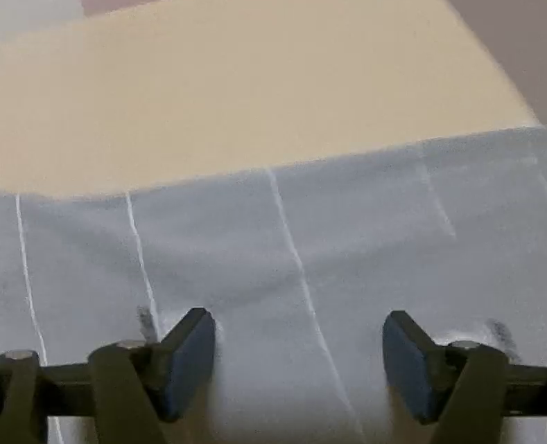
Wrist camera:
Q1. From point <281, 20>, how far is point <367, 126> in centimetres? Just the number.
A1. 7.7

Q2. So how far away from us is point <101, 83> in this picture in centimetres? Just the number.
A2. 21.7

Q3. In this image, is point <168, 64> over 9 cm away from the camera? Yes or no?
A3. Yes.

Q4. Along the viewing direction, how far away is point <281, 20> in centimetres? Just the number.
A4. 25.3

